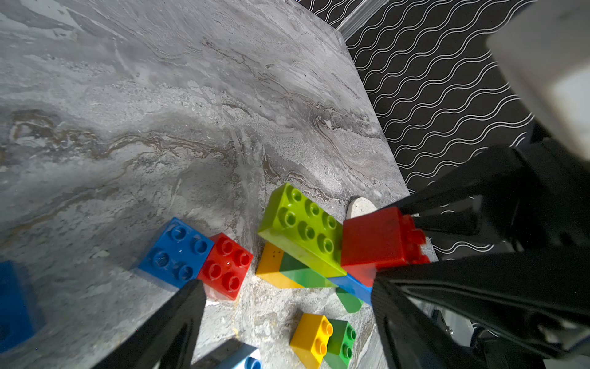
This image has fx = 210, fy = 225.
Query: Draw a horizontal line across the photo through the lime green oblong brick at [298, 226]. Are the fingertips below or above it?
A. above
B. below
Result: B. below
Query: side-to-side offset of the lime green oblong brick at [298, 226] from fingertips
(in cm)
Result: Right by 0.5 centimetres.
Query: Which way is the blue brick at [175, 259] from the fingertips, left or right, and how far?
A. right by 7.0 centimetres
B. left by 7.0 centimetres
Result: B. left by 7.0 centimetres
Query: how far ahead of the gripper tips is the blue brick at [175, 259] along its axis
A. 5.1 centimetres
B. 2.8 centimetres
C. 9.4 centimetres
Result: B. 2.8 centimetres
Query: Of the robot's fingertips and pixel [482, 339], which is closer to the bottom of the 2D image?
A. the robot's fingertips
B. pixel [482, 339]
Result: B. pixel [482, 339]
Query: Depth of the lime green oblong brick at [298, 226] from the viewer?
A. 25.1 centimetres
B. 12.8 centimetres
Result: B. 12.8 centimetres
